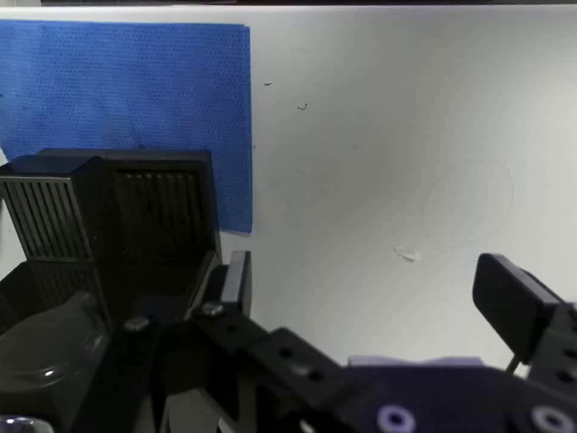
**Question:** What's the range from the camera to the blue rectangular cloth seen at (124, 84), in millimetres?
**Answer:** 375 millimetres

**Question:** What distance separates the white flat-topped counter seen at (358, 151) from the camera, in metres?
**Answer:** 0.386 metres

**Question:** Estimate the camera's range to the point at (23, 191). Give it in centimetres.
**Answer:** 34.9 centimetres

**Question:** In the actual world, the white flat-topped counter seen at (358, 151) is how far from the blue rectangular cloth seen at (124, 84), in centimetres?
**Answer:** 22.4 centimetres

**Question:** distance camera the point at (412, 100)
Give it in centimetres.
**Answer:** 36.1 centimetres

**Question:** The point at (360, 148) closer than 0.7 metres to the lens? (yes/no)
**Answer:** yes

